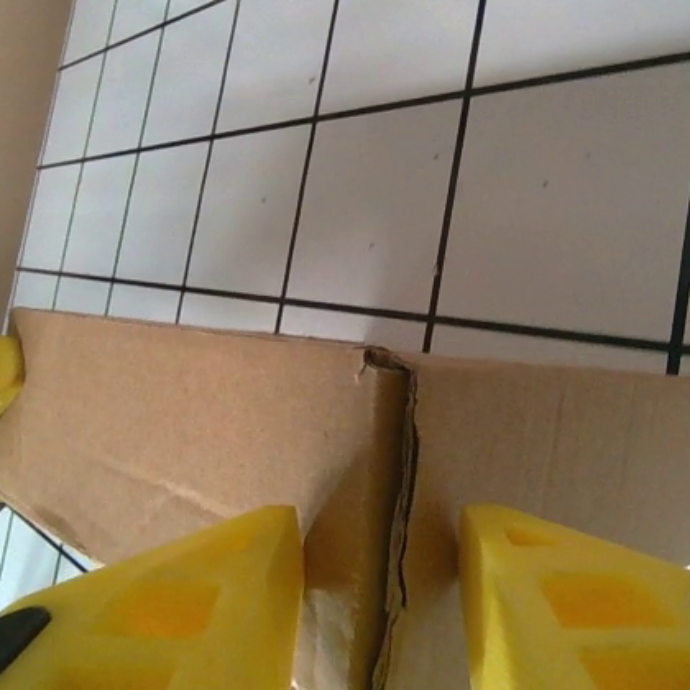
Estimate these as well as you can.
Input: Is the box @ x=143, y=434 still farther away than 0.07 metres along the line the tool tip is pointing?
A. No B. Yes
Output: A
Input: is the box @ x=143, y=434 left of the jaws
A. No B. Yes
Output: B
